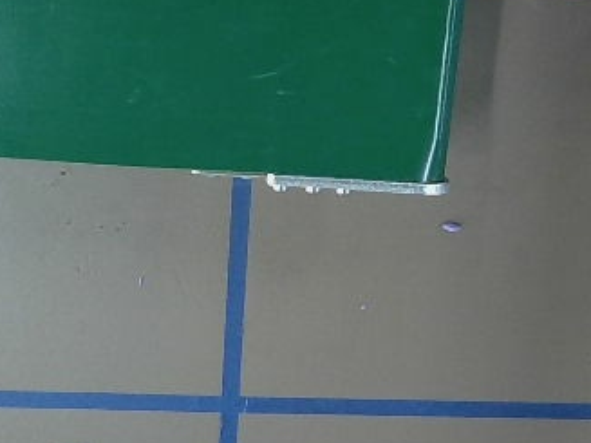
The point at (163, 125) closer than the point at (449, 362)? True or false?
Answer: True
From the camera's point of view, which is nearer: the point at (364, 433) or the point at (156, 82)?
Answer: The point at (156, 82)
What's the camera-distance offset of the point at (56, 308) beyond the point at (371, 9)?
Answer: 107 mm
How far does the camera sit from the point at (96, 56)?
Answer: 342 mm
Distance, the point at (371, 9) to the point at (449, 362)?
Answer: 220 mm
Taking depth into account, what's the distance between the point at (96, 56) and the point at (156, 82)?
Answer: 27 mm
